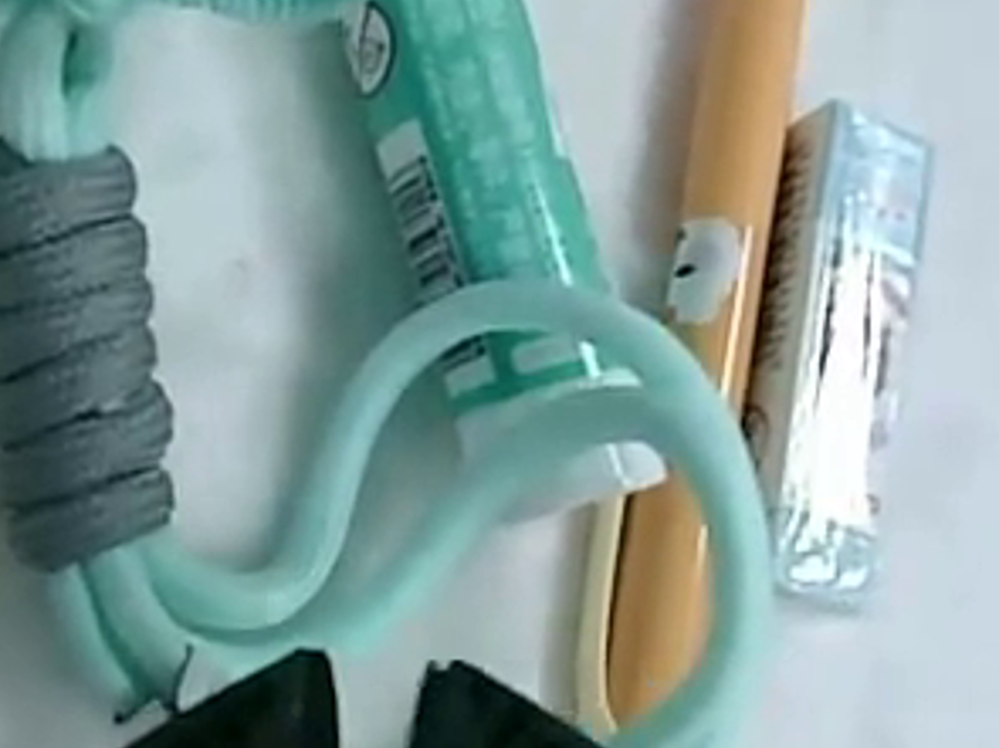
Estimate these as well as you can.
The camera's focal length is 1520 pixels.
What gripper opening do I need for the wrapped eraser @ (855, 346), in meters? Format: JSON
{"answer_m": 0.016}
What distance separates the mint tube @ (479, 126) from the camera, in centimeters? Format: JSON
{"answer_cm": 14.9}
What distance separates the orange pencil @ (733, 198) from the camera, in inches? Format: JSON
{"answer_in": 6.9}
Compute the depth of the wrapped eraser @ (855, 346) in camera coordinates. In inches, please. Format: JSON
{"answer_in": 6.9}
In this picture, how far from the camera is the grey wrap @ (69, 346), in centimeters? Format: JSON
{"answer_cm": 12.7}
